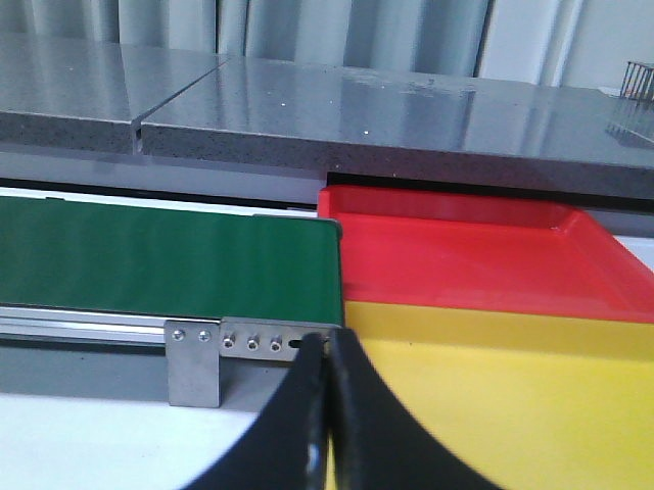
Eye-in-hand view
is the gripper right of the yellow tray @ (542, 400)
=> nope
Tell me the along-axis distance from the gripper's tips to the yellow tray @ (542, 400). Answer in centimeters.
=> 20.0 centimeters in the pointing direction.
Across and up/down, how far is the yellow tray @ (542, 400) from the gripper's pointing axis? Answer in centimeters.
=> The gripper should go 15.1 centimeters right and 16.8 centimeters down.
